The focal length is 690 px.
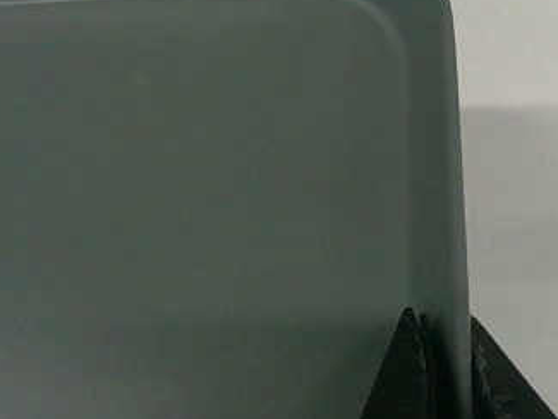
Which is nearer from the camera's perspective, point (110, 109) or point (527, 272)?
point (110, 109)

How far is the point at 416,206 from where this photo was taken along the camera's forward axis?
0.377 ft

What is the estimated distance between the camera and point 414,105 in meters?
0.124

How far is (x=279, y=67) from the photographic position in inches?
5.32

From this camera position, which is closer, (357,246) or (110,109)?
(357,246)

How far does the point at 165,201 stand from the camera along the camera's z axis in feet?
0.411

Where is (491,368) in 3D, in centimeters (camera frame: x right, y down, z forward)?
(2.6, 2.0, 8.3)

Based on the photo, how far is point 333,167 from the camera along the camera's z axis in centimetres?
12.3

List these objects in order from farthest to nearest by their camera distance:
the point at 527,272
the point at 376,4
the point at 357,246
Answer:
the point at 527,272, the point at 376,4, the point at 357,246

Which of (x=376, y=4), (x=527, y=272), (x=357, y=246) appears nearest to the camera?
(x=357, y=246)

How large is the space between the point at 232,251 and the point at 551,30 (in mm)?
169

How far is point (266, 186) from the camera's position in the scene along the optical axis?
12.4cm

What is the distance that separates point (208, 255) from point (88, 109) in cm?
4.3

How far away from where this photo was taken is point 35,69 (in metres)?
0.147

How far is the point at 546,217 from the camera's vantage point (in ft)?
0.628

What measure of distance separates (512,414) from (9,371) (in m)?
0.077

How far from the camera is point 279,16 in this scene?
0.140m

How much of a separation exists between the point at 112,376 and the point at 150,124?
0.049 m

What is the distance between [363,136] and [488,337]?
0.163ft

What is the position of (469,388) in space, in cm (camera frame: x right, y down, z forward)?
(2.3, 2.2, 8.1)

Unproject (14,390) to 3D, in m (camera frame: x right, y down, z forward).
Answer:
(-0.040, 0.027, 0.111)

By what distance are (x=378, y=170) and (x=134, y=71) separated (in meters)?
0.055
